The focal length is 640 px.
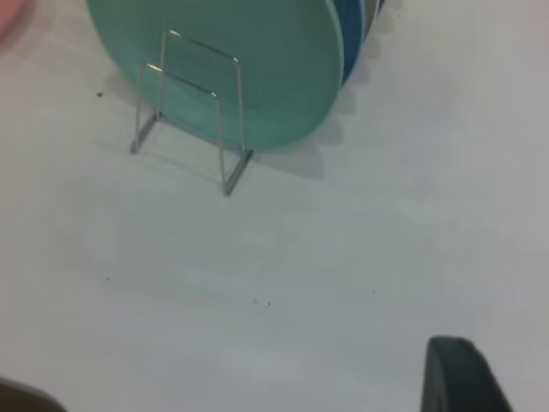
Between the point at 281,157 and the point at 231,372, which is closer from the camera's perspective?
the point at 231,372

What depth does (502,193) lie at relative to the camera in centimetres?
54.0

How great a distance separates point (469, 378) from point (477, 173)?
1.537 ft

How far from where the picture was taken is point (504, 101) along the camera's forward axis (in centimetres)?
59.7

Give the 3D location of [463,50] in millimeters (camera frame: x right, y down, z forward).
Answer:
(180, -148, 626)

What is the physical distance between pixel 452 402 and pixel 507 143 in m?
0.509

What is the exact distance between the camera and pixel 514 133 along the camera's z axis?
57.7 centimetres

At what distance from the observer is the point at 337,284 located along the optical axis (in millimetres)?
478

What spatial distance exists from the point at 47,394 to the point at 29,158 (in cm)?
19.0

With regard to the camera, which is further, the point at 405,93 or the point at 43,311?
the point at 405,93

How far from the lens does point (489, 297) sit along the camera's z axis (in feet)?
1.598

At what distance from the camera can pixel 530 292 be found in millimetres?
493

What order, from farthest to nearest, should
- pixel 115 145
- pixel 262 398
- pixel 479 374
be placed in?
pixel 115 145
pixel 262 398
pixel 479 374

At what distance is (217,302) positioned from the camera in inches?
18.09

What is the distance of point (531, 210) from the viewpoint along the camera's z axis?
1.753ft

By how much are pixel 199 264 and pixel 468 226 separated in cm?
21.6

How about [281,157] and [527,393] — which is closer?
[527,393]

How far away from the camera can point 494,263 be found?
504mm

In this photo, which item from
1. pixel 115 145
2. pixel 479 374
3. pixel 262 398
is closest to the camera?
pixel 479 374

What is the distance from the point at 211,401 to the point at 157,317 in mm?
71

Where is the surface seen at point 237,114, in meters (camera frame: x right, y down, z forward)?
(-0.029, -0.071, 0.506)

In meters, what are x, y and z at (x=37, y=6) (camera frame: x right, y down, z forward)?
(-0.216, -0.181, 0.592)

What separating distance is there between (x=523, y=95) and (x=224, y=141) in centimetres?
28.3
